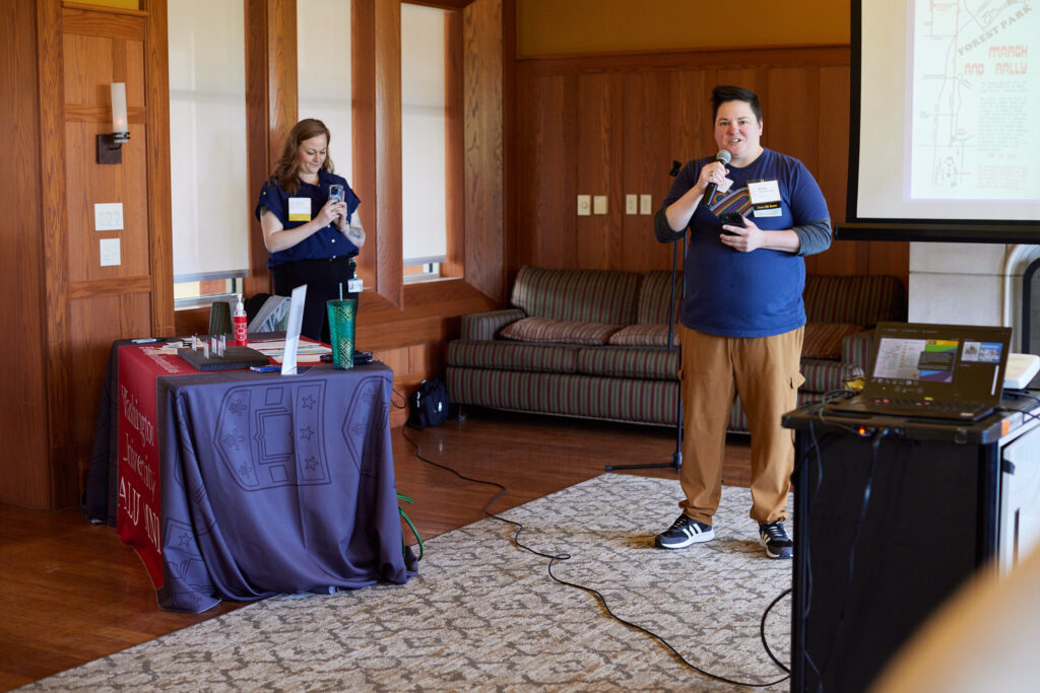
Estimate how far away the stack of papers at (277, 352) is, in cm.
428.9
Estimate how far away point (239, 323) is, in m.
4.449
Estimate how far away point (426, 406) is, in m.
6.926
